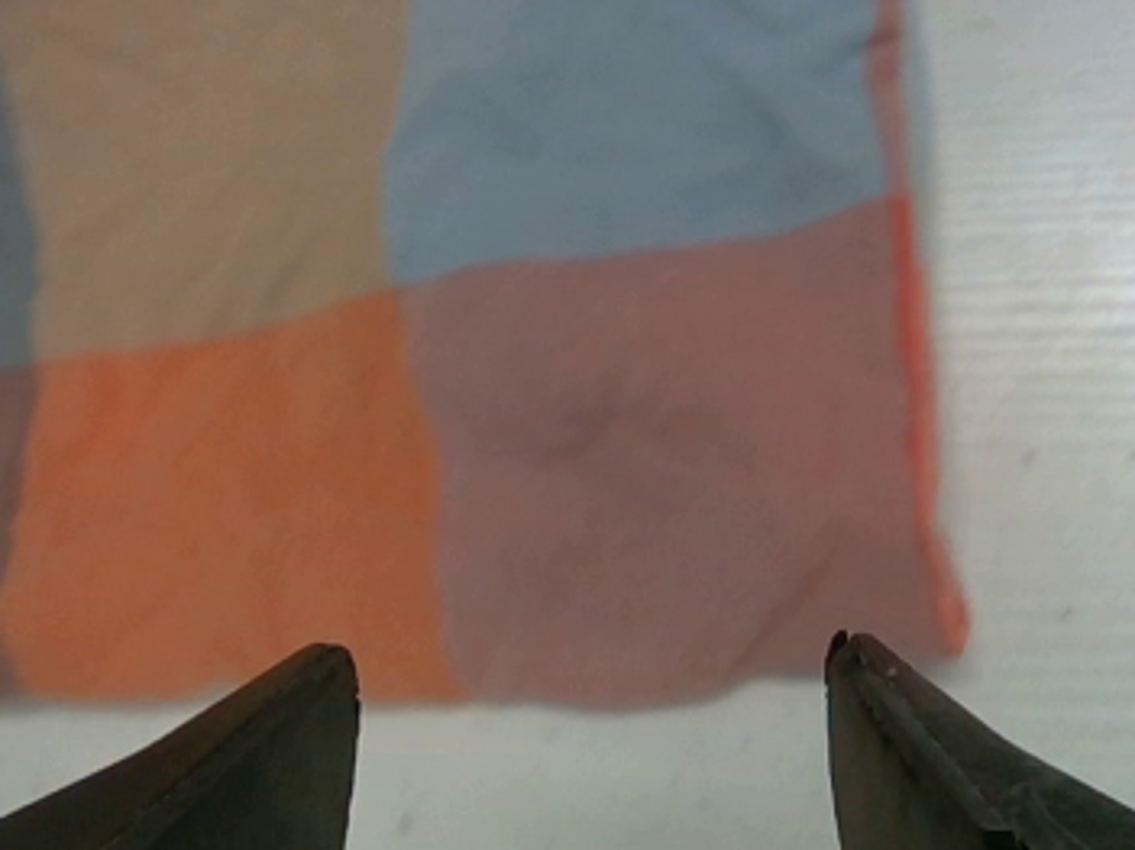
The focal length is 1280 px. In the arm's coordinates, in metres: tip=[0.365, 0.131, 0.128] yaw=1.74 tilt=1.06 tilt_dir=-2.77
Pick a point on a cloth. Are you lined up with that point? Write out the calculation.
Cloth: at (227, 189)
Where the gripper would land if it went straight down: (757, 677)
Gap right in the image ≈ -0.116 m
Gap up in the image ≈ 0.107 m
Image right, in the arm's axes = (cos(yaw), sin(yaw)) = (cos(1.74), sin(1.74)) = (-0.168, 0.986)
Image up, in the arm's axes = (-sin(yaw), cos(yaw)) = (-0.986, -0.168)
Move = gap right × image right + gap up × image up = -0.116 × (-0.168, 0.986) + 0.107 × (-0.986, -0.168) = (-0.086, -0.132) m
Goal = tip + move = (0.365, 0.131) + (-0.086, -0.132) = (0.279, -0.001) m
Length of the move = √((-0.086)² + (-0.132)²) = 0.158 m
Lined up (within 0.02 m)? 0.158 ≥ 0.02, so no
